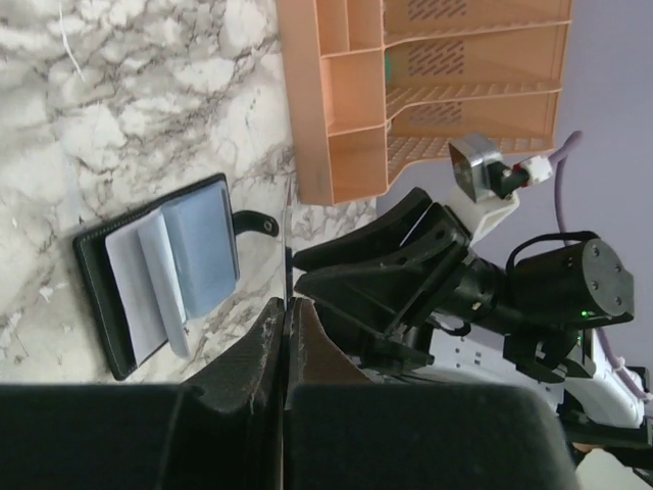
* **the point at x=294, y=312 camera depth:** 12.3 cm
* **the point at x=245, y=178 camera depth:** 41.7 cm
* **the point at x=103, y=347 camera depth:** 28.3 cm
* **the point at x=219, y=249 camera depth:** 36.5 cm
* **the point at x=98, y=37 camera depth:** 25.9 cm
